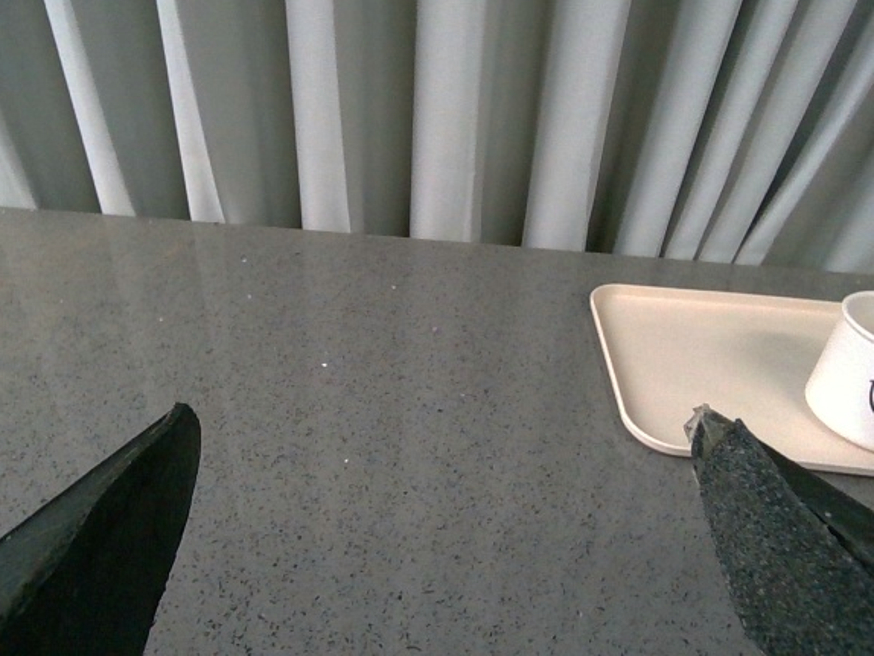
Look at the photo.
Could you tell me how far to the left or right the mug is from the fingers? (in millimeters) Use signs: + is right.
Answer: 298
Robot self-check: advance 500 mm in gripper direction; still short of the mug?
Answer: no
